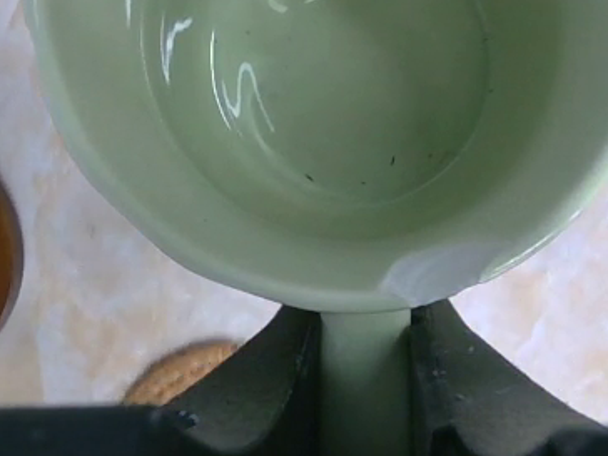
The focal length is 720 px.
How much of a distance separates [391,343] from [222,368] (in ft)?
0.088

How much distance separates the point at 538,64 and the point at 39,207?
215 mm

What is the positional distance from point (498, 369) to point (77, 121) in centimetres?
6.3

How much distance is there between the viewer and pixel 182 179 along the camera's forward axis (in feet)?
0.376

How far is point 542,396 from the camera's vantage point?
82 mm

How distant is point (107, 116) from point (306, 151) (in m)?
0.042

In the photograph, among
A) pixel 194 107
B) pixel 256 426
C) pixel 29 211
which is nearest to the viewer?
pixel 256 426

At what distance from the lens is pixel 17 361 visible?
0.290m

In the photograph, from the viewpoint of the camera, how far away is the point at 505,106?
0.405ft

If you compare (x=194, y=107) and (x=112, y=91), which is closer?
(x=112, y=91)

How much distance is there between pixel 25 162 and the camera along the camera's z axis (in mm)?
277

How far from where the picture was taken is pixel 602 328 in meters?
0.293

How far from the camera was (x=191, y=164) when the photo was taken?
4.75 inches

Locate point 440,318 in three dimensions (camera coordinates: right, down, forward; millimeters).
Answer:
(21, 14, 110)

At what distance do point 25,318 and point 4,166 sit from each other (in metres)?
0.058

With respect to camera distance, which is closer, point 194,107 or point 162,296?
point 194,107

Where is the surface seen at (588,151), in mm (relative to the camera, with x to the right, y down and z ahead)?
(41, -11, 99)

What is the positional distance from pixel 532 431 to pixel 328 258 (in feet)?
0.150

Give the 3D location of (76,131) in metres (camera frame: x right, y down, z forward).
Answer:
(-0.029, -0.013, 0.097)

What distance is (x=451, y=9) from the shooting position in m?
0.129

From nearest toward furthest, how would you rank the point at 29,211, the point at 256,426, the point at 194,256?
1. the point at 256,426
2. the point at 194,256
3. the point at 29,211

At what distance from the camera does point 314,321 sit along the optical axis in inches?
4.35

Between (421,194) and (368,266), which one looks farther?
(421,194)
